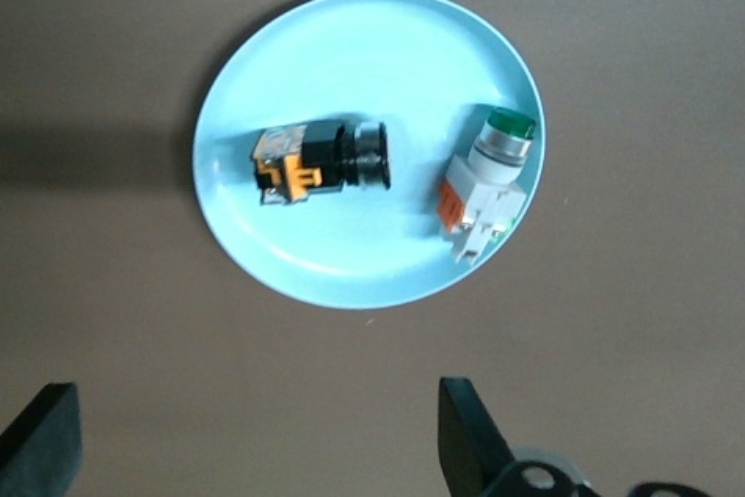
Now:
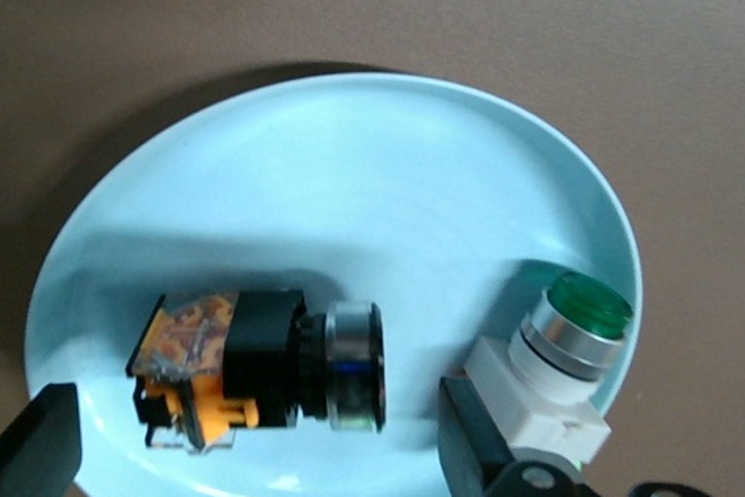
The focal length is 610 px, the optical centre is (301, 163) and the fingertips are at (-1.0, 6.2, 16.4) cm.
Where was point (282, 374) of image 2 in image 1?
[332, 156]
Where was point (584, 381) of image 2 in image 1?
[510, 166]
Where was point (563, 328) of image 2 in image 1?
[497, 136]
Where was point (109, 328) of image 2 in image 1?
[232, 158]
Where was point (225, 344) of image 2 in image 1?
[301, 142]
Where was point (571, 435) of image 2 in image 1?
[502, 198]
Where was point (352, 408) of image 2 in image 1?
[371, 177]
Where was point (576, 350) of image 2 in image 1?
[505, 147]
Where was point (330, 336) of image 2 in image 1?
[357, 139]
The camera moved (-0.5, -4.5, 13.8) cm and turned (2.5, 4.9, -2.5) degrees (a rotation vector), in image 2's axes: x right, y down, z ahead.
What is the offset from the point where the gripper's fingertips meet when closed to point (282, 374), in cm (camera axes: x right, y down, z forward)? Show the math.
Same point in image 1: (332, 156)
Lens distortion: small
With the camera's turn undone = (332, 156) rotated by (-2.5, -4.9, 2.5) degrees = (280, 183)
Parallax in y = 183 - 374 = -191 px
Pixels from centre = 183 - 163 = 20 px
Depth = (focal length * move down - pixels from centre * move ahead) / parallax = (610 * (-4.5) - 20 * 13.8) / (-191) = (-2745 - 276) / (-191) = -3021 / (-191) = 15.8 cm
Right of the camera = (x - centre x) * depth / focal length = (282 - 301) * 15.8 / 610 = -0.5 cm
Down from the camera = (y - centre y) * depth / focal length = (374 - 163) * 15.8 / 610 = 5.5 cm
Offset = (right, down, depth) - fingertips = (-0.5, 5.5, 15.8) - (-1.0, 6.2, 16.4) = (0.5, -0.7, -0.6) cm
Is that point where the fingertips would close? yes
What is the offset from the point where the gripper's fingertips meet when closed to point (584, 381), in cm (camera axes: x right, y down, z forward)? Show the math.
Same point in image 1: (510, 166)
Lens distortion: small
With the camera's turn undone = (510, 166) rotated by (-2.5, -4.9, 2.5) degrees = (453, 200)
Parallax in y = 200 - 381 = -181 px
Pixels from centre = 200 - 163 = 37 px
Depth = (focal length * move down - pixels from centre * move ahead) / parallax = (610 * (-4.5) - 37 * 13.8) / (-181) = (-2745 - 510.6) / (-181) = -3255.6 / (-181) = 18.0 cm
Right of the camera = (x - centre x) * depth / focal length = (584 - 301) * 18.0 / 610 = 8.4 cm
Down from the camera = (y - centre y) * depth / focal length = (381 - 163) * 18.0 / 610 = 6.4 cm
Offset = (right, down, depth) - fingertips = (8.4, 6.4, 18.0) - (-1.0, 6.2, 16.4) = (9.4, 0.2, 1.6) cm
Is that point where the fingertips would close? no
